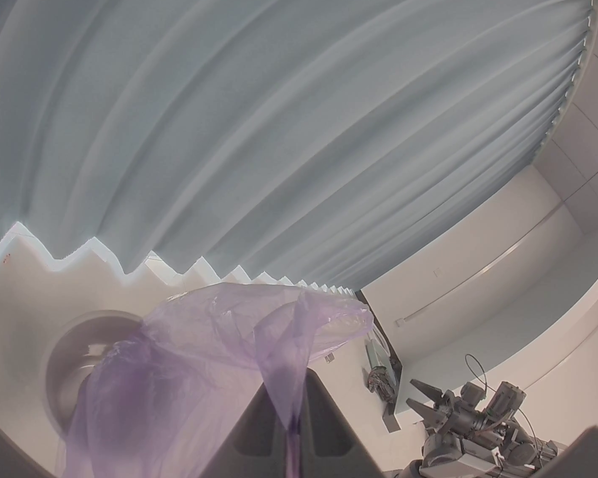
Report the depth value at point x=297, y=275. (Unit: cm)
approx. 123.7 cm
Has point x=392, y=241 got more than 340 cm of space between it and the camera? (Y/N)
N
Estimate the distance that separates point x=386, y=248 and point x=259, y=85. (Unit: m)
approx. 1.432 m
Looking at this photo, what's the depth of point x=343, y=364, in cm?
approx. 124.0 cm
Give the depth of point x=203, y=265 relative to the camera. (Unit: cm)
approx. 79.4 cm
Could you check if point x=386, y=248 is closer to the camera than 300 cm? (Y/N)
Y
